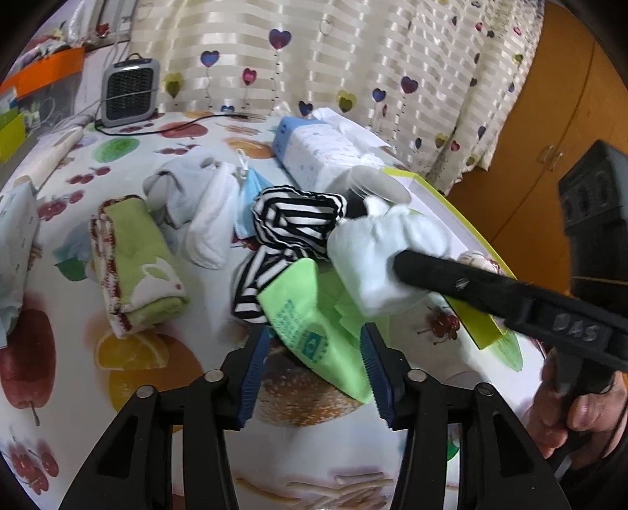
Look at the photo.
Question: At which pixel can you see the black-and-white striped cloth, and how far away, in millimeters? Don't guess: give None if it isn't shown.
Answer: 294,220, 173 millimeters

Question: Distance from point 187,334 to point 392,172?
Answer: 356 millimeters.

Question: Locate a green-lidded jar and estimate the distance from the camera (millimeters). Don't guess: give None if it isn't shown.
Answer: None

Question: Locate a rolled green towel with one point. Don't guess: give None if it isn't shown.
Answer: 134,267

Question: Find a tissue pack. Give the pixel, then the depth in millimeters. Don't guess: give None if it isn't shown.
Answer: 318,153, 231 millimeters

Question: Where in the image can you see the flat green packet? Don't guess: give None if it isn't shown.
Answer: 314,326

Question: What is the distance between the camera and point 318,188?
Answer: 248 millimeters.

